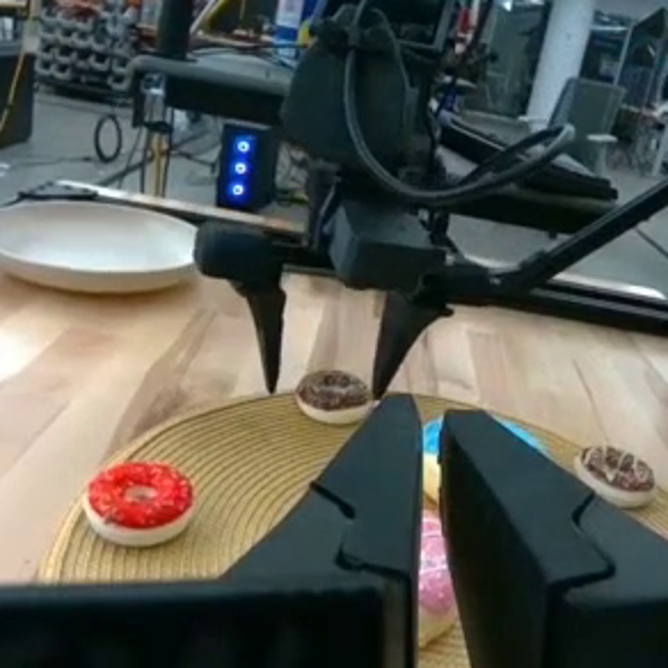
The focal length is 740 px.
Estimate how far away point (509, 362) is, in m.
0.617
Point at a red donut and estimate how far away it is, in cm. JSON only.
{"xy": [138, 499], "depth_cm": 33.1}
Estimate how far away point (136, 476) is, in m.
0.345
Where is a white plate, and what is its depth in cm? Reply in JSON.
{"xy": [85, 248], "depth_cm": 66.4}
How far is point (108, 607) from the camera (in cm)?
3.5
